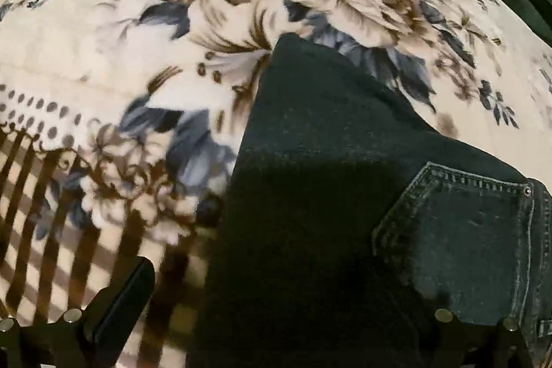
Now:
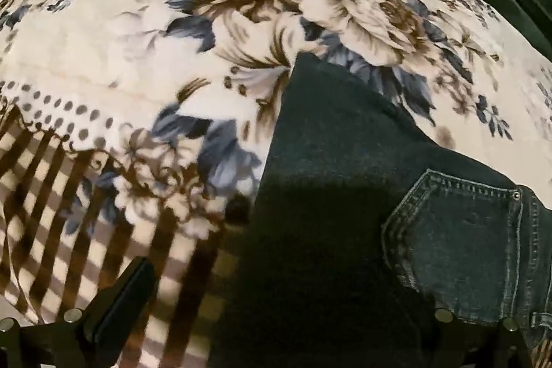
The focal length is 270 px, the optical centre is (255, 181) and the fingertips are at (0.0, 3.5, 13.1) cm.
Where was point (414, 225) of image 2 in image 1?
[412, 224]
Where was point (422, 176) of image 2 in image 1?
[422, 170]
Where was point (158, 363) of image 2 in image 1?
out of view
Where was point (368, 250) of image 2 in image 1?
[361, 246]
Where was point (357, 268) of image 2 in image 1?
[349, 265]
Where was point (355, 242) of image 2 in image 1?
[346, 236]
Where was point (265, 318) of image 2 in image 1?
[245, 322]
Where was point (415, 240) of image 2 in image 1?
[413, 240]
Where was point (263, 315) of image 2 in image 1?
[244, 318]
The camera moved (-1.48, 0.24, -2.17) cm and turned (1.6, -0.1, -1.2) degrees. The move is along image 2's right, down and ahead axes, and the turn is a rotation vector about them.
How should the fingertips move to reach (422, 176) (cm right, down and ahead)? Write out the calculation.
In image 1: (422, 170)
Lens distortion: too large to triangulate
Depth ≈ 17.5 cm
Right of the camera ≈ 12.6 cm
Down from the camera ≈ -0.4 cm
From the fingertips = (right, down, depth) - fingertips = (12.6, -0.4, 17.5) - (0.0, 3.5, 13.1) = (12.6, -3.9, 4.4) cm
Between the fingers? no
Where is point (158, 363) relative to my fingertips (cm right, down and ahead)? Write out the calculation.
In image 1: out of view, so can't triangulate
Depth ≈ 14.1 cm
Right of the camera ≈ -6.5 cm
Down from the camera ≈ 12.1 cm
From the fingertips = (right, down, depth) - fingertips = (-6.5, 12.1, 14.1) - (0.0, 3.5, 13.1) = (-6.5, 8.6, 1.0) cm
Between the fingers? no
